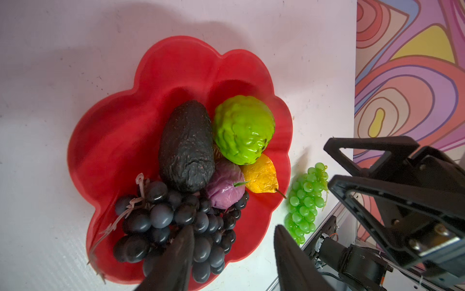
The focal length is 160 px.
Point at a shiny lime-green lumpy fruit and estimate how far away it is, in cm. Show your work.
Location: (243, 130)
Opposite edges: (223, 155), (259, 99)
Size in the image = sqrt((259 - 223)^2 + (155 - 99)^2) = 67 px
Real size ≈ 7.4 cm
Depth = focal length * real size / size in the image = 160 * 7.4 / 67 = 17.7 cm
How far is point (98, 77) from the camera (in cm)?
14.8
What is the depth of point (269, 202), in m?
0.25
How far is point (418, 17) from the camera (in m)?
0.40
